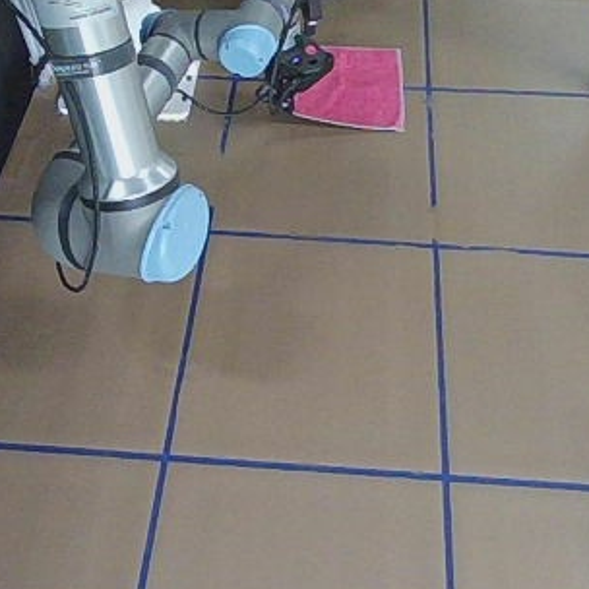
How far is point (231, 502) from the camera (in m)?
0.98
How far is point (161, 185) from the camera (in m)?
0.79
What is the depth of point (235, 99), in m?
1.45
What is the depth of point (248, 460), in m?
1.02
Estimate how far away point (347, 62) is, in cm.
150.1
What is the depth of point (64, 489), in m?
1.00
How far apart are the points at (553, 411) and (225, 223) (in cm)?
61.7
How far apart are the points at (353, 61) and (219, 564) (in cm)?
101.9
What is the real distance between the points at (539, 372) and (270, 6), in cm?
69.0
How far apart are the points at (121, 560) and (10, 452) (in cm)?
23.1
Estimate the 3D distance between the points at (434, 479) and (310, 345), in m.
0.27
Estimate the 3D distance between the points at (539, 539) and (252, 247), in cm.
62.7
